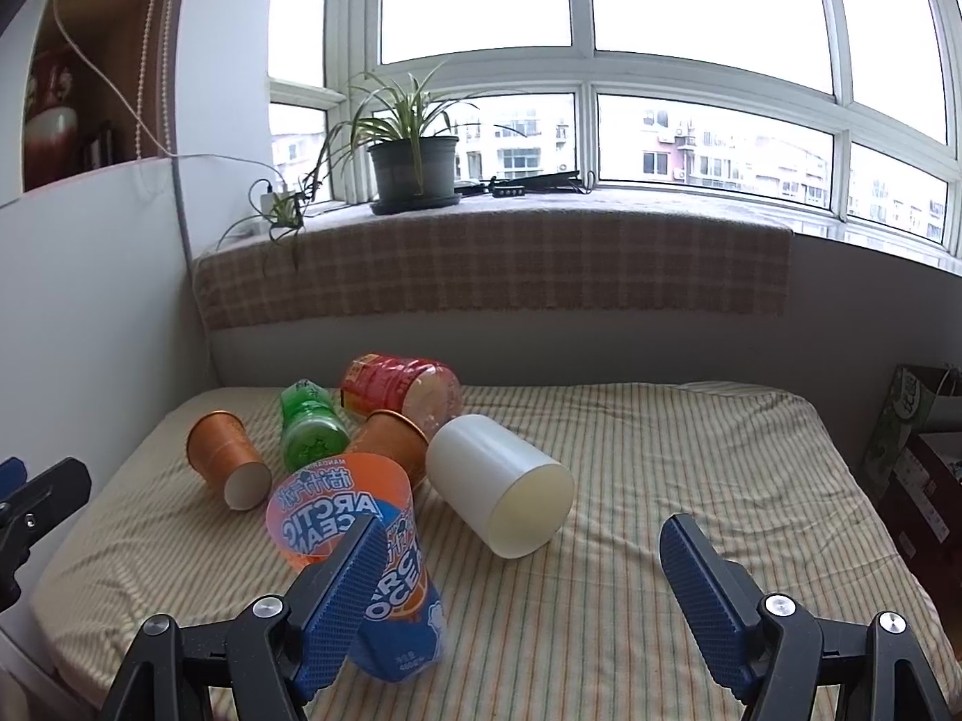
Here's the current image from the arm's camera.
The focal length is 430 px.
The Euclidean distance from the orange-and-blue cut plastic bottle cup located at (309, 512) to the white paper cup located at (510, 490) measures 119 mm.
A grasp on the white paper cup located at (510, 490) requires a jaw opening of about 65 mm.
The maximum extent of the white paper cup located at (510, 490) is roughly 109 mm.
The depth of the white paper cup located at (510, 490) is 246 mm.
